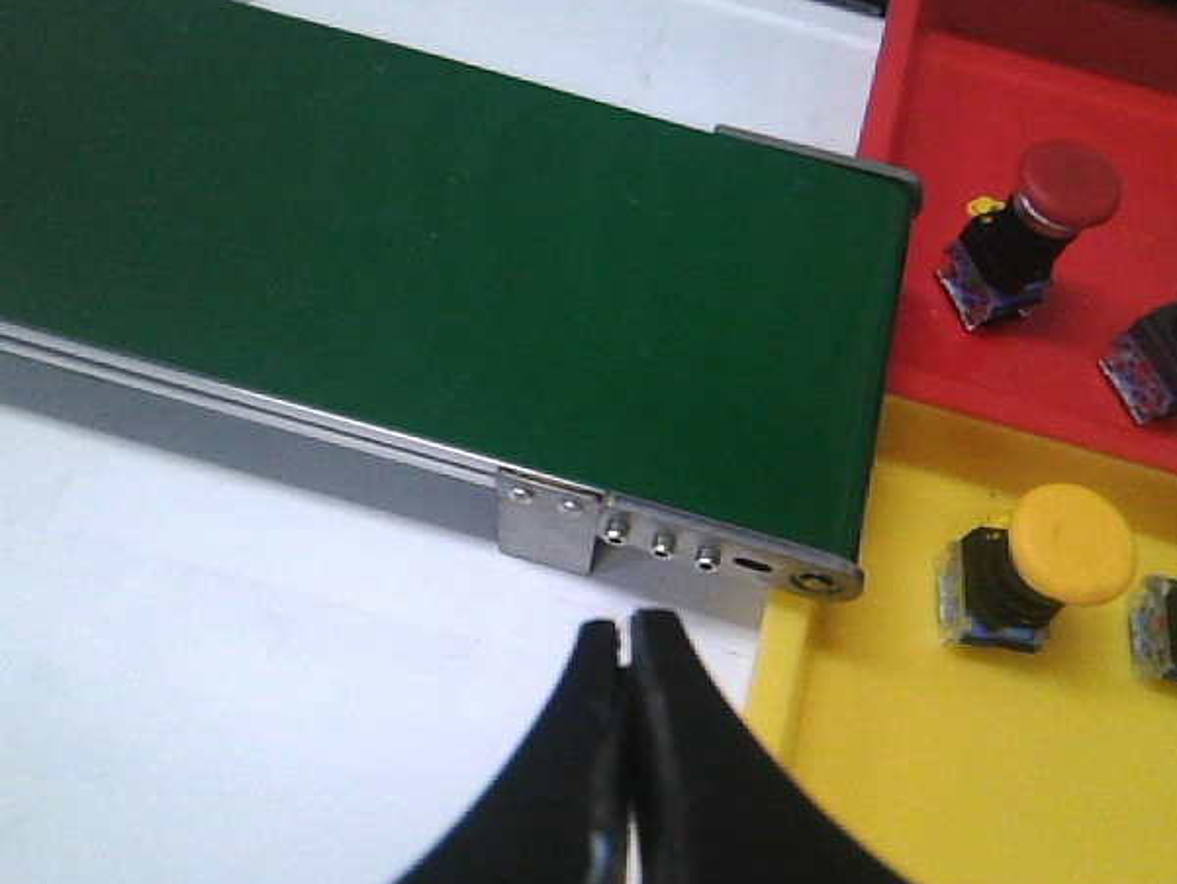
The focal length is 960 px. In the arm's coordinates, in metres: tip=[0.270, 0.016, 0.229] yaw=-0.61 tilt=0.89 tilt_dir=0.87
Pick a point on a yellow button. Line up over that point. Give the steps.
Yellow button: pixel (1072, 547)
Where the gripper would land: (565, 880)
Gap right in the picture ≈ 0.144 m
Gap up in the picture ≈ 0.081 m
Picture right, in the arm's axes = (cos(yaw), sin(yaw)) = (cos(-0.61), sin(-0.61)) = (0.820, -0.573)
Picture up, in the arm's axes = (-sin(yaw), cos(yaw)) = (0.573, 0.820)
Move = gap right · picture right + gap up · picture up = 0.144 · (0.820, -0.573) + 0.081 · (0.573, 0.820) = (0.164, -0.016) m
Goal = tip + move = (0.270, 0.016) + (0.164, -0.016) = (0.434, 0.000) m
Distance to move = √(0.164² + (-0.016)²) = 0.165 m
Lined up already (within 0.02 m)? 0.165 ≥ 0.02, so no
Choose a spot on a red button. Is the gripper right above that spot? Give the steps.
Red button: pixel (1068, 181)
Where the gripper would land: (565, 880)
Gap right in the picture ≈ 0.171 m
Gap up in the picture ≈ 0.217 m
Picture right, in the arm's axes = (cos(yaw), sin(yaw)) = (cos(-0.61), sin(-0.61)) = (0.820, -0.573)
Picture up, in the arm's axes = (-sin(yaw), cos(yaw)) = (0.573, 0.820)
Move = gap right · picture right + gap up · picture up = 0.171 · (0.820, -0.573) + 0.217 · (0.573, 0.820) = (0.265, 0.080) m
Goal = tip + move = (0.270, 0.016) + (0.265, 0.080) = (0.535, 0.096) m
Distance to move = √(0.265² + 0.080²) = 0.277 m
Lined up (within 0.02 m)? 0.277 ≥ 0.02, so no
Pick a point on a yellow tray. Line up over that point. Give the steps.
Yellow tray: pixel (1033, 785)
Where the gripper would land: (565, 880)
Gap right in the picture ≈ 0.154 m
Gap up in the picture ≈ 0.029 m
Picture right, in the arm's axes = (cos(yaw), sin(yaw)) = (cos(-0.61), sin(-0.61)) = (0.820, -0.573)
Picture up, in the arm's axes = (-sin(yaw), cos(yaw)) = (0.573, 0.820)
Move = gap right · picture right + gap up · picture up = 0.154 · (0.820, -0.573) + 0.029 · (0.573, 0.820) = (0.143, -0.064) m
Goal = tip + move = (0.270, 0.016) + (0.143, -0.064) = (0.413, -0.048) m
Distance to move = √(0.143² + (-0.064)²) = 0.157 m
Lined up already (within 0.02 m)? 0.157 ≥ 0.02, so no
